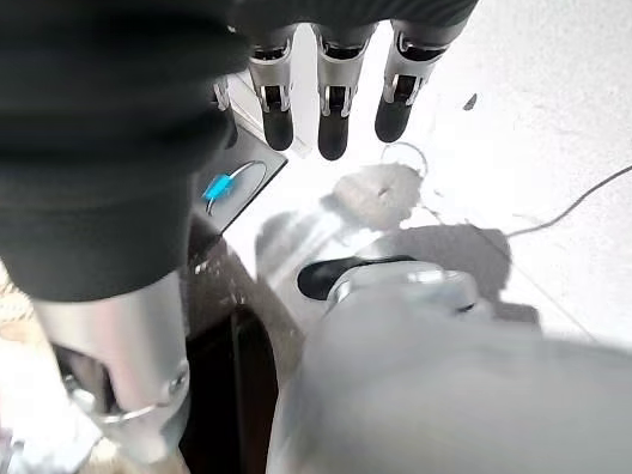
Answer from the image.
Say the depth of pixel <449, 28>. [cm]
9.8 cm
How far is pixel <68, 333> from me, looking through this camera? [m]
0.063 m
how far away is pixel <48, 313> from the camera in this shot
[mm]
61 mm
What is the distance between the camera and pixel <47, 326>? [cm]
6.3 cm
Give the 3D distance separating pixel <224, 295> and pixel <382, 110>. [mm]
547 mm
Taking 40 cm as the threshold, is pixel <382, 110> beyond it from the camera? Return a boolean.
false
